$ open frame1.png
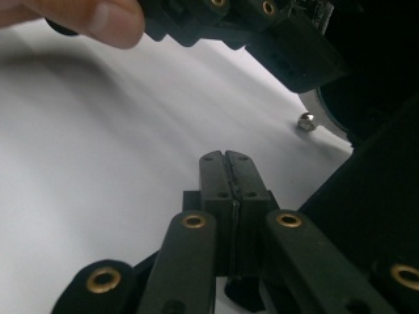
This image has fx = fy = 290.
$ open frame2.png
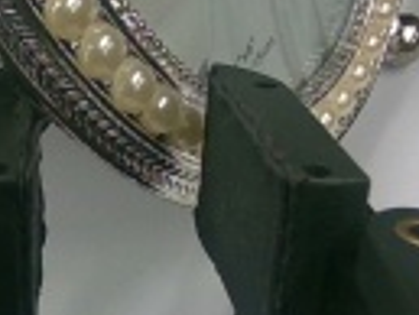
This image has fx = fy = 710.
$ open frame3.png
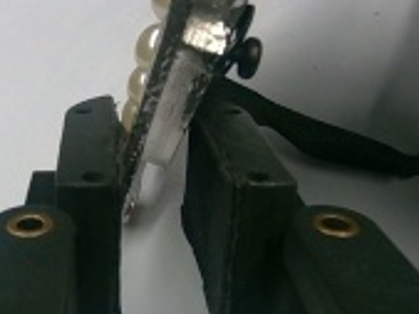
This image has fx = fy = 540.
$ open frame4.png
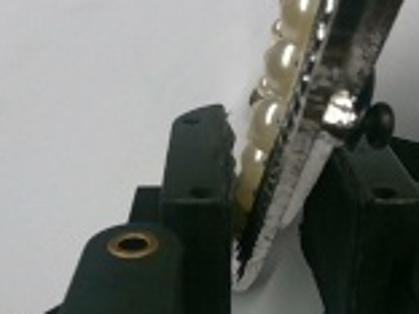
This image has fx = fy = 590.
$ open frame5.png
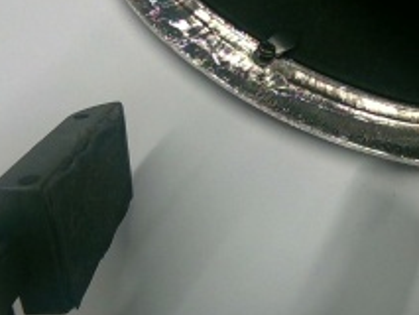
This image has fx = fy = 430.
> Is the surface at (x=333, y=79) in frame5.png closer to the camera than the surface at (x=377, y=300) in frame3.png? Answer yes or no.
no
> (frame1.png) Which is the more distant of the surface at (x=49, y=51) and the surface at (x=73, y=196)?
the surface at (x=49, y=51)
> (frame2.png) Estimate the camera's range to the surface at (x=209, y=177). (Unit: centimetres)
roughly 10.2 cm
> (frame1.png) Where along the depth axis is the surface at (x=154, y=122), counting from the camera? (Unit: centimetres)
roughly 15.6 cm
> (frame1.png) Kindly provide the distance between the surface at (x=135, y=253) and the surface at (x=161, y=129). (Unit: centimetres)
roughly 6.7 cm
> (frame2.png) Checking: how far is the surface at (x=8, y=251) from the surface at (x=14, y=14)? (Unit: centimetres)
roughly 2.8 cm
